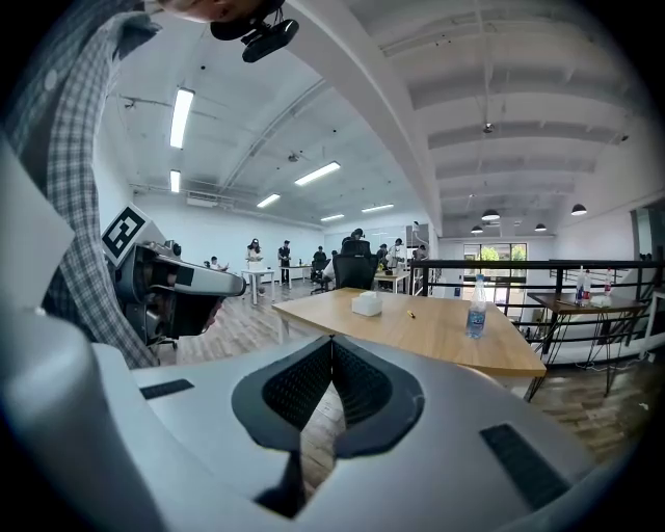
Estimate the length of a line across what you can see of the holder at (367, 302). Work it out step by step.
Physical size ≈ 15.5 cm
Edge pixels: (351, 303), (381, 303)
Apparent size = 381 - 351 = 30 px
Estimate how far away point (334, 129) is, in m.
2.684
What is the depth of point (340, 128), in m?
2.652
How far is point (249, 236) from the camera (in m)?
5.668
